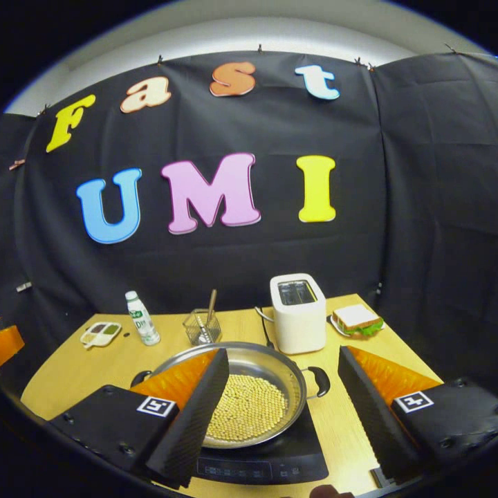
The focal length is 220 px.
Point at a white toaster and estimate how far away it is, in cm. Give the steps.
Pixel: (296, 312)
Endpoints: (273, 314), (326, 314)
Size in pixels = 326 − 273 = 53 px
True size ≈ 12.4 cm
Depth = focal length × true size ÷ size in pixels = 220 × 12.4 ÷ 53 = 51.5 cm
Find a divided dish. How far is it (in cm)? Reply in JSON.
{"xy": [101, 333], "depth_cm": 58.0}
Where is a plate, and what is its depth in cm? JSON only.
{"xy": [335, 325], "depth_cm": 61.4}
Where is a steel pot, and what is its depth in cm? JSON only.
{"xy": [259, 365], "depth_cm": 40.8}
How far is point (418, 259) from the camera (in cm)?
84.3
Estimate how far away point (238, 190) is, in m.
0.810
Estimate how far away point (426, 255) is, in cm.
80.8
